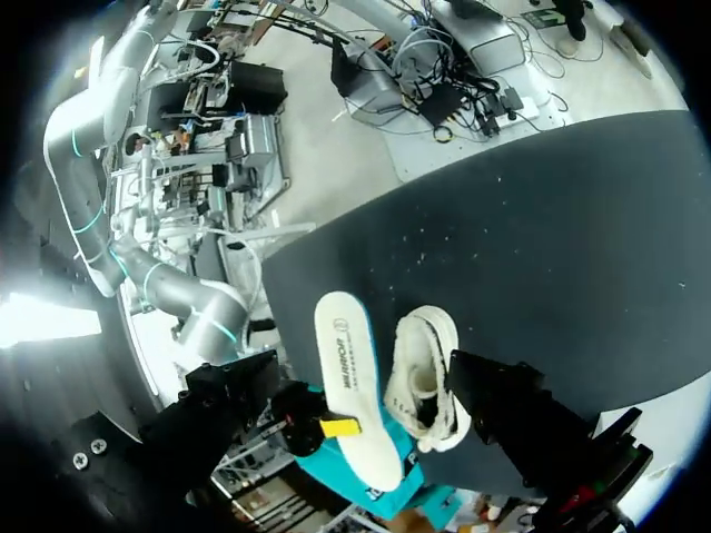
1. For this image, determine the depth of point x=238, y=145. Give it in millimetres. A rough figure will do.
1530
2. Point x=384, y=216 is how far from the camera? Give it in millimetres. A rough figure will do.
346
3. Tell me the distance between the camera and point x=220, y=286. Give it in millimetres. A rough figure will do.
371
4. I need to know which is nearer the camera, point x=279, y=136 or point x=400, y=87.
point x=400, y=87
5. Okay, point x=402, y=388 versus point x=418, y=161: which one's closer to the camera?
point x=402, y=388
